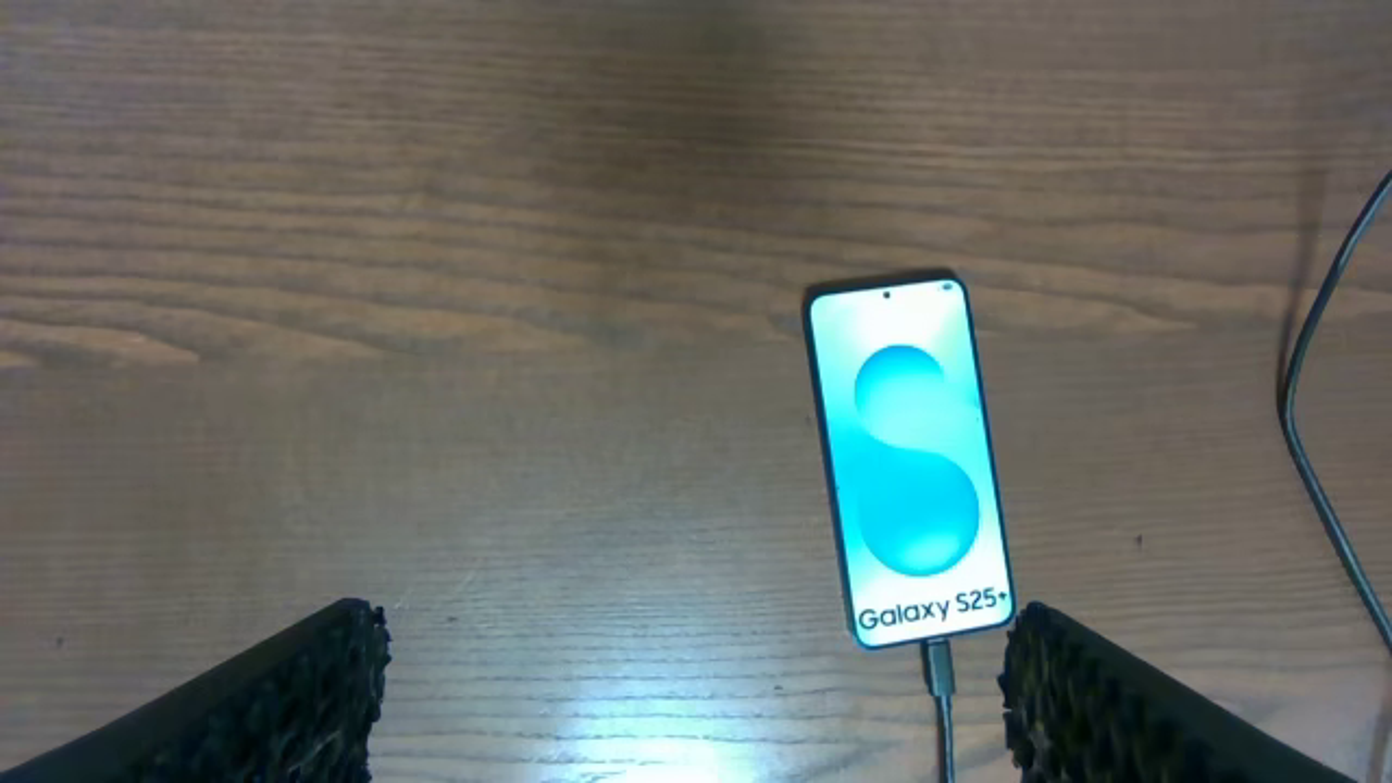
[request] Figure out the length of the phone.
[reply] approximately 16.1 centimeters
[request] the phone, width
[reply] approximately 7.6 centimeters
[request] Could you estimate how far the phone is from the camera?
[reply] approximately 31.3 centimeters
